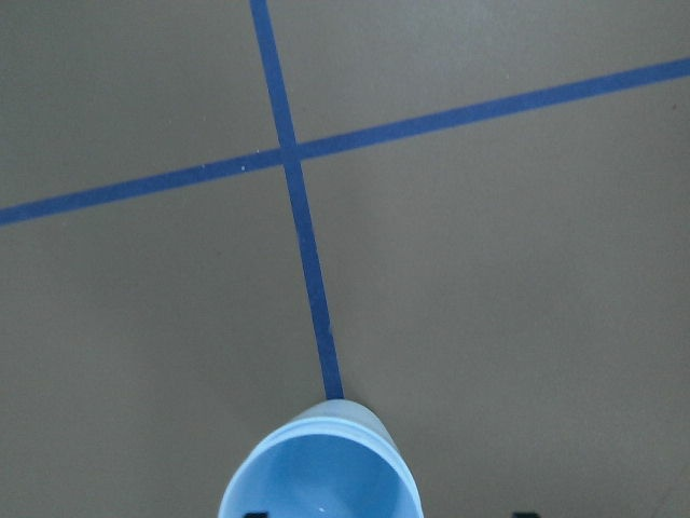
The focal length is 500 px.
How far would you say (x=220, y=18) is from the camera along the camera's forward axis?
0.998ft

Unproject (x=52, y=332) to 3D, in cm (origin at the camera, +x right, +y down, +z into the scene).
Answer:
(-17.8, 4.6, 30.2)

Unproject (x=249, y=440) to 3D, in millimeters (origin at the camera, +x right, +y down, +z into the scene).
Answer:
(-56, 107, 291)

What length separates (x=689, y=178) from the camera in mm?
281

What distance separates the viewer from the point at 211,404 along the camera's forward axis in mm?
293

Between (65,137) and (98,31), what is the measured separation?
6.9cm

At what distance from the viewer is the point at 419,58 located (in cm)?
29.5

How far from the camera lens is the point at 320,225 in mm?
294

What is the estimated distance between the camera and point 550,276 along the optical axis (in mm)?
283

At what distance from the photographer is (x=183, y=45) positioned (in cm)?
30.5

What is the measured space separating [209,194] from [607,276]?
0.773 ft

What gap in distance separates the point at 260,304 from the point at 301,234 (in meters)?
0.048

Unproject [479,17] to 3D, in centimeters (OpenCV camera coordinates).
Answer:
(7.9, -14.2, 29.4)

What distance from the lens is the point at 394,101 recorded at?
29.5cm

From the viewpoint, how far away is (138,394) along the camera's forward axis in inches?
11.66

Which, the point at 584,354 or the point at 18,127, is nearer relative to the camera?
the point at 584,354

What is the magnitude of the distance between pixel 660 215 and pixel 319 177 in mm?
196

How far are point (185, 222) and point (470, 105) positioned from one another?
182 millimetres

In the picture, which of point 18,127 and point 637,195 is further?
point 18,127

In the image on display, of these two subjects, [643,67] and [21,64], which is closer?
[643,67]

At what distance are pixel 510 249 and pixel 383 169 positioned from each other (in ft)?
0.285
